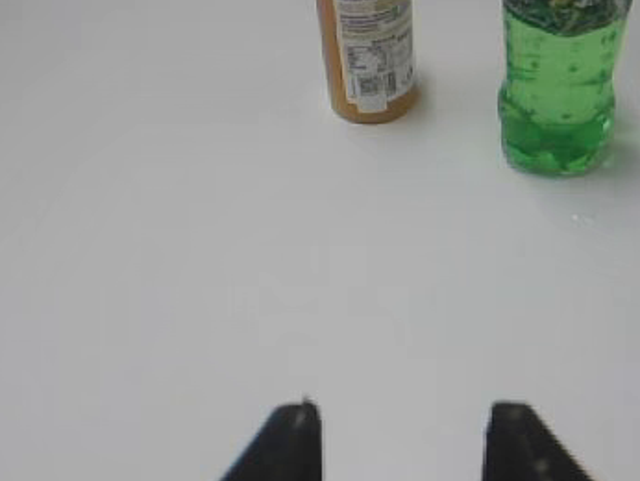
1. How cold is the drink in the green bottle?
The photo can't show the temperature of the drink.
2. Looking at the image, how far left or right of the fingertips is the sprite @ <572, 19>?
right by 0.078 meters
3. What advance is still needed to bring the fingertips level with the sprite @ <572, 19>?
0.300 meters
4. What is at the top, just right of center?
A brown container with a white printed label
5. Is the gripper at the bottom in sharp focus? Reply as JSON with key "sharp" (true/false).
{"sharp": false}
